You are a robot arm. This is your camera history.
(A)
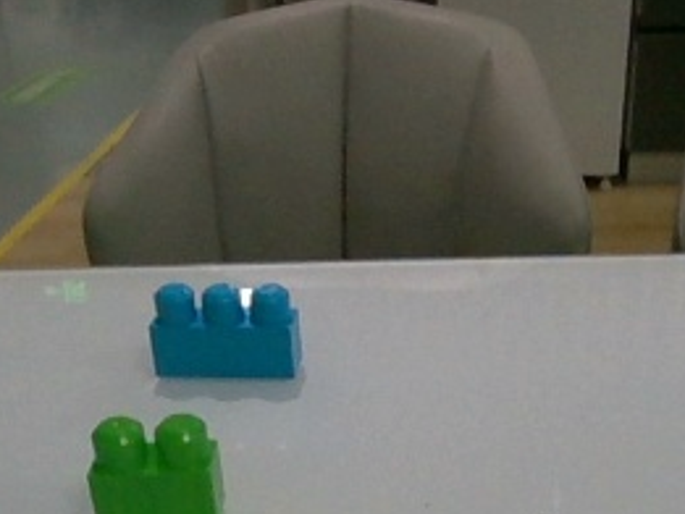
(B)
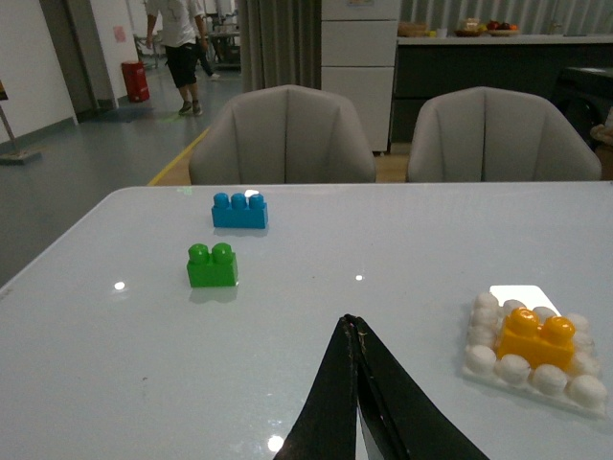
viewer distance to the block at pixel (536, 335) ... 38 centimeters.
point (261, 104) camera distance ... 100 centimeters.
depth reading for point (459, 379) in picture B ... 40 centimeters.
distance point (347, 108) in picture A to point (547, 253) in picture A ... 25 centimeters.
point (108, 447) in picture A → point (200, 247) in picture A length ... 53 centimeters.
